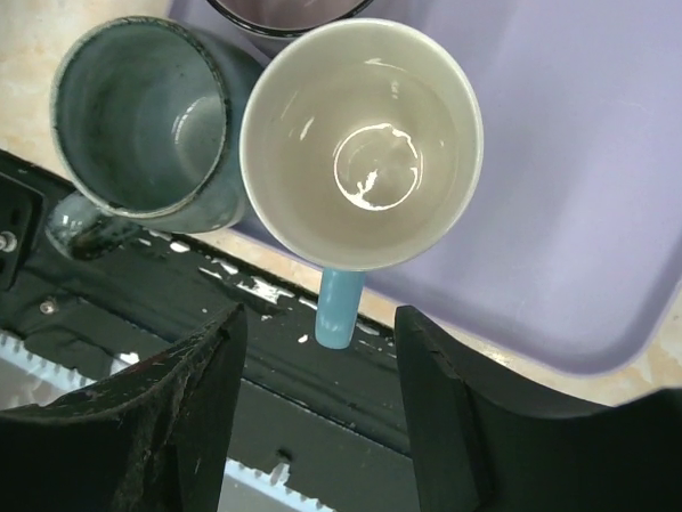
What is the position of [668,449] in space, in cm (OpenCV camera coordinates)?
(2.8, 1.6, 3.8)

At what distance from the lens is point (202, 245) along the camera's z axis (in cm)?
27.3

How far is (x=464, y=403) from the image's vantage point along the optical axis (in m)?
0.080

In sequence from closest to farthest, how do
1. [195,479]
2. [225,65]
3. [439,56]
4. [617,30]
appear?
[195,479] < [439,56] < [225,65] < [617,30]

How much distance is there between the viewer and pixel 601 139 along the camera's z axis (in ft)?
0.755

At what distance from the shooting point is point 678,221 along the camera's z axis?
0.228 meters

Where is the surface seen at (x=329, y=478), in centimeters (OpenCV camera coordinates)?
(-0.7, 13.5, 27.0)

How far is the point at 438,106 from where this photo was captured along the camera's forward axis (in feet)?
0.538

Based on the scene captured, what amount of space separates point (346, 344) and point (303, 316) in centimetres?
9.8

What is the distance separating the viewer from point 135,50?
7.86 inches

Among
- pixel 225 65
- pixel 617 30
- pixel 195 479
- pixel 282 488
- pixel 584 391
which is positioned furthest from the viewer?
pixel 282 488

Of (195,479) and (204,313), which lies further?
(204,313)

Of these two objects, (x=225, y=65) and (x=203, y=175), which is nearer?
(x=225, y=65)

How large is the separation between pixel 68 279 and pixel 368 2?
25.0cm

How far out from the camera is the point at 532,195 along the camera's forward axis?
238mm

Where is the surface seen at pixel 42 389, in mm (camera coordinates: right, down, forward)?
(-204, 91, 298)

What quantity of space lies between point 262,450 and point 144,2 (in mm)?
280

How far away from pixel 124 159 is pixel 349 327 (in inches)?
5.77

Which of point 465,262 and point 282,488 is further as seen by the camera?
point 282,488

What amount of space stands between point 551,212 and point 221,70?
0.178m

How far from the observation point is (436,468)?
100 mm

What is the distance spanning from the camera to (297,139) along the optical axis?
0.183 m

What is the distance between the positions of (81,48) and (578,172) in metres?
0.239
